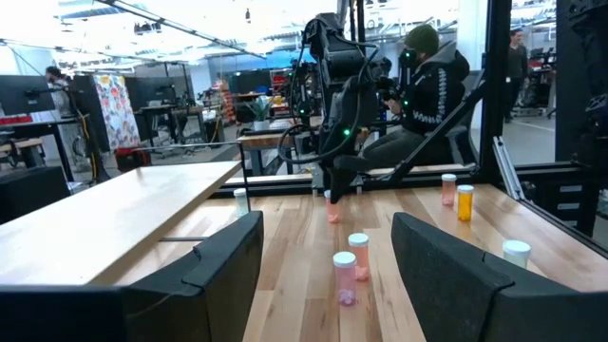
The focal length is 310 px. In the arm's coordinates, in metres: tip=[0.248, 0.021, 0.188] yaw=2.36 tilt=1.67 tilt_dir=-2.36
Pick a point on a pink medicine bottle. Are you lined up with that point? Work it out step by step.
Pink medicine bottle: pixel (345, 260)
Spot straight below the gripper: below the image
Offset right in the image ≈ 0.022 m
Offset up in the image ≈ 0.221 m
Image right, in the arm's axes = (cos(yaw), sin(yaw)) = (cos(2.36), sin(2.36)) = (-0.710, 0.704)
Image up, in the arm's axes = (-sin(yaw), cos(yaw)) = (-0.704, -0.710)
Move = offset right * image right + offset up * image up = 0.022 * (-0.710, 0.704) + 0.221 * (-0.704, -0.710) = (-0.171, -0.141) m
Target = tip + move = (0.248, 0.021) + (-0.171, -0.141) = (0.077, -0.120) m
Distance to move = sqrt((-0.171)^2 + (-0.141)^2) = 0.222 m
Lined up (within 0.02 m)? 0.222 >= 0.02, so no
